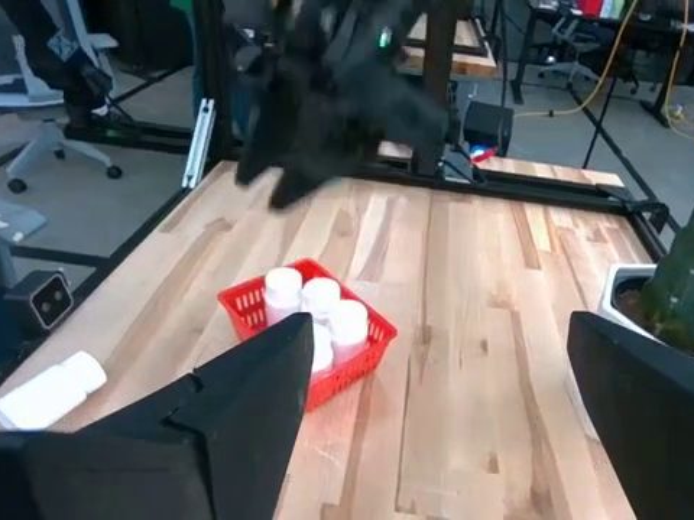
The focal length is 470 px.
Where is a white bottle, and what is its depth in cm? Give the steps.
Location: (36, 405)
Edges: (38, 374), (63, 415)
Size in pixels = sqrt((63 - 38)^2 + (415 - 374)^2) = 48 px
Actual size: about 3.9 cm
Distance = focal length * actual size / size in pixels = 470 * 3.9 / 48 = 38.2 cm
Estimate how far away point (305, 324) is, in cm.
10.0
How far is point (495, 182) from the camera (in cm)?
85.3
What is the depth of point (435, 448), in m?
0.421
